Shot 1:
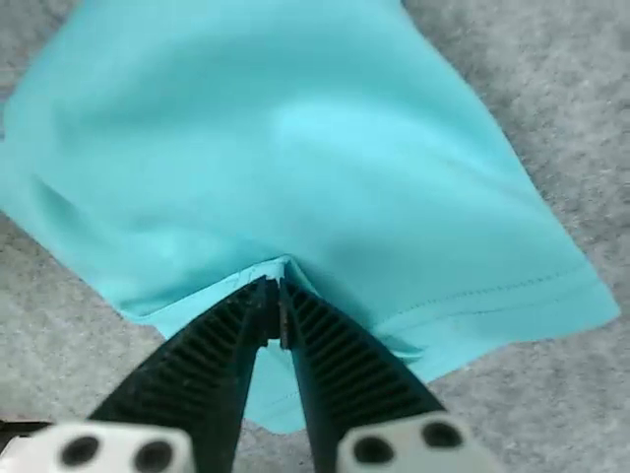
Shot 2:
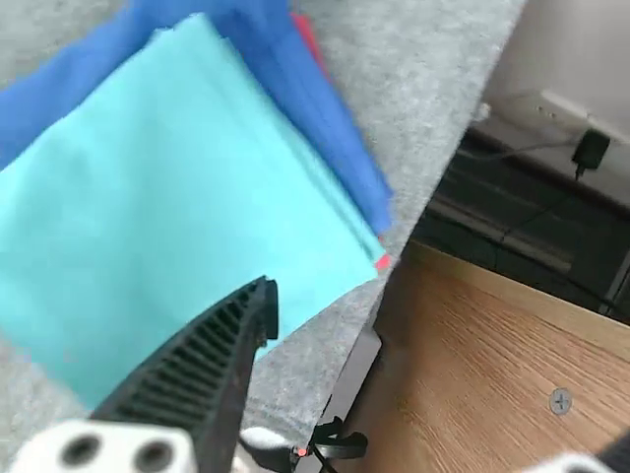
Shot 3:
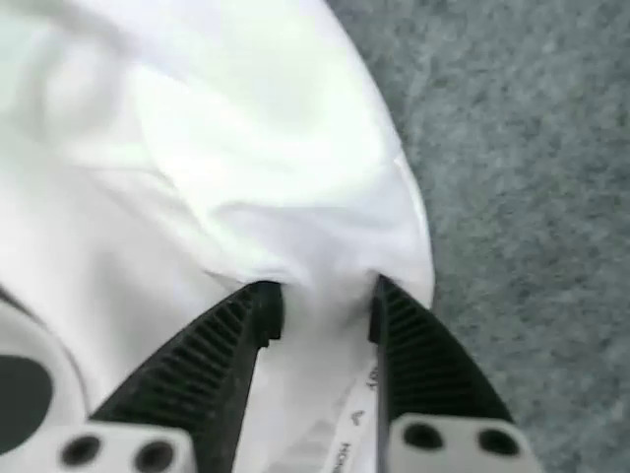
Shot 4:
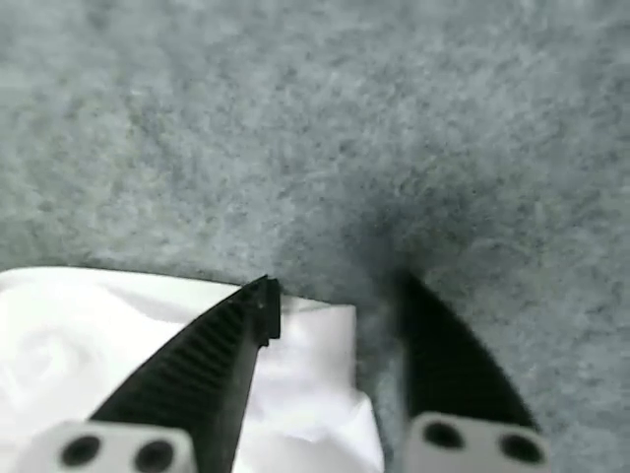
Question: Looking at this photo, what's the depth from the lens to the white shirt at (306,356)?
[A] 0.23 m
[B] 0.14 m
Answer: [B]

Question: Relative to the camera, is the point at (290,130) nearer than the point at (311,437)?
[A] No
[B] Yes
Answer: [B]

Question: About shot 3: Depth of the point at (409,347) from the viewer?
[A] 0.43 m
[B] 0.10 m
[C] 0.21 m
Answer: [B]

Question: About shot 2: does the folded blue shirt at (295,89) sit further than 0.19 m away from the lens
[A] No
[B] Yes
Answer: [B]

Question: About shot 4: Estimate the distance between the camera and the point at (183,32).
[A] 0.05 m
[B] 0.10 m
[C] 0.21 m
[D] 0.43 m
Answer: [B]

